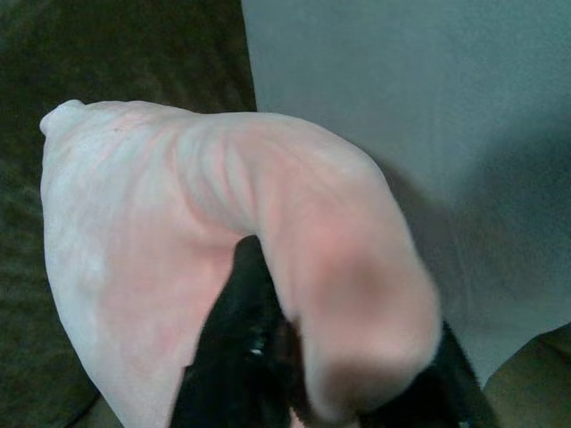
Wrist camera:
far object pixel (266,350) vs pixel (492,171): Pixel (492,171).
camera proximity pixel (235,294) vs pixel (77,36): Pixel (235,294).
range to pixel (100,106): 22 cm.
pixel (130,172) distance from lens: 14 cm.
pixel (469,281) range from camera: 13 cm.
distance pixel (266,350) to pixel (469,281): 10 cm.
